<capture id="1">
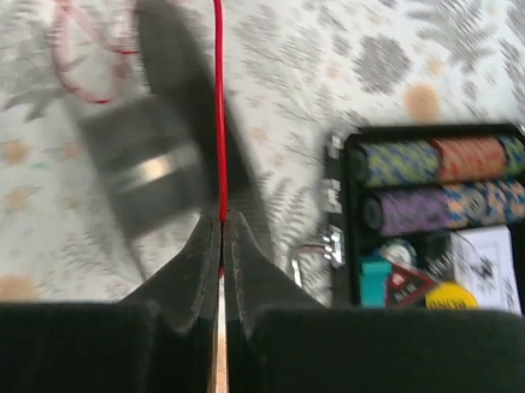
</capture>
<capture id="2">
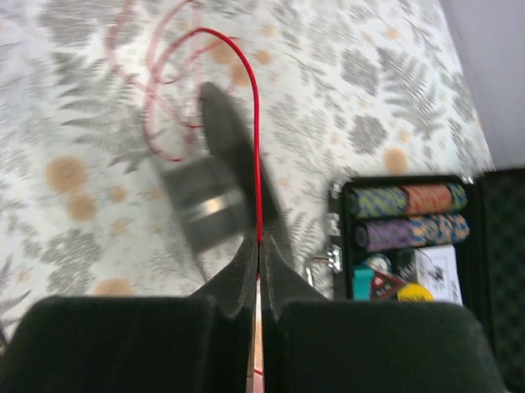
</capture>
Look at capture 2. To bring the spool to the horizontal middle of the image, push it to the left.
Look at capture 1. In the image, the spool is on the right.
